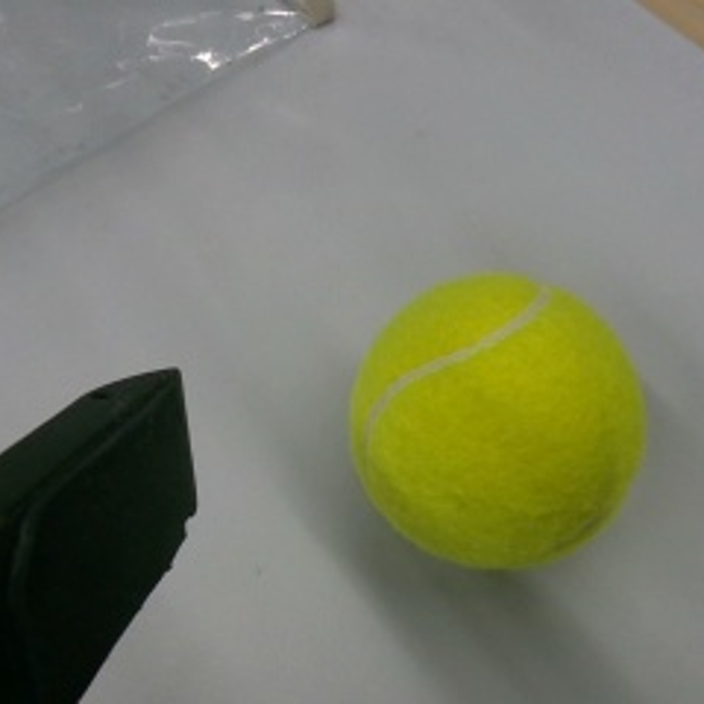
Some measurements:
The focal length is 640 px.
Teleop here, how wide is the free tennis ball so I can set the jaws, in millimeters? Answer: About 61 mm
